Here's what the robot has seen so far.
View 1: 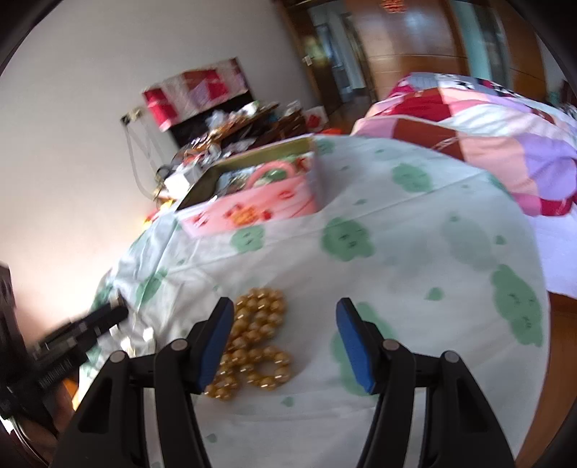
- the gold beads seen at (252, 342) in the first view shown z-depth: 15.0 centimetres
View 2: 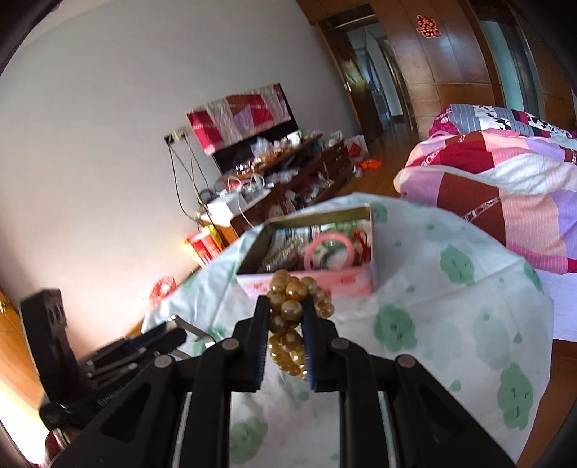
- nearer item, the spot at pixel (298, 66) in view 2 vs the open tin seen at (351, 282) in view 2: the open tin seen at (351, 282) in view 2
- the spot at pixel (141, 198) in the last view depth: 126.3 centimetres
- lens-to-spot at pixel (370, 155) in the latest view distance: 245.8 centimetres
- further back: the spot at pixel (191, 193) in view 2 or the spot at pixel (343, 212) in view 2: the spot at pixel (191, 193) in view 2
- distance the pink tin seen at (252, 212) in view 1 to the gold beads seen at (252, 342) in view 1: 15.6 centimetres
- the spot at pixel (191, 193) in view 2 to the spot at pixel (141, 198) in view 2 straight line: 38.1 centimetres
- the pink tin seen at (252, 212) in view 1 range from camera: 25.9 centimetres
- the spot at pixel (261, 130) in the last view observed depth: 159.1 centimetres
